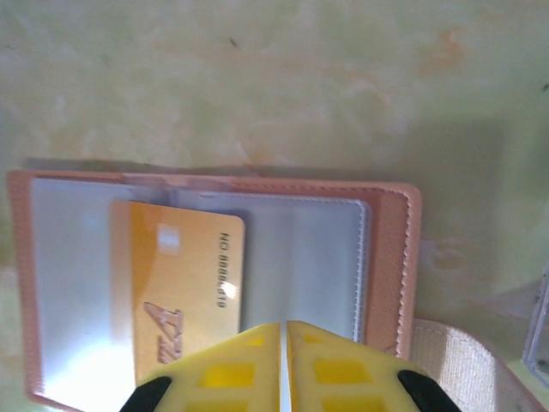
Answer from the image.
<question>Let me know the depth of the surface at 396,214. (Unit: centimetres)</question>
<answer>10.1 centimetres</answer>
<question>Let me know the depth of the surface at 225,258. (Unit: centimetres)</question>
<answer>11.5 centimetres</answer>
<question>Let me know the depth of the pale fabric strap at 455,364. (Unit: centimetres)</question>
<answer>10.1 centimetres</answer>
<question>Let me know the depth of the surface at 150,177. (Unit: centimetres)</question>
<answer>12.5 centimetres</answer>
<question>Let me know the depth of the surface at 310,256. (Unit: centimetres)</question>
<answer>10.9 centimetres</answer>
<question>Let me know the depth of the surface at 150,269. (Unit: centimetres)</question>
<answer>12.4 centimetres</answer>
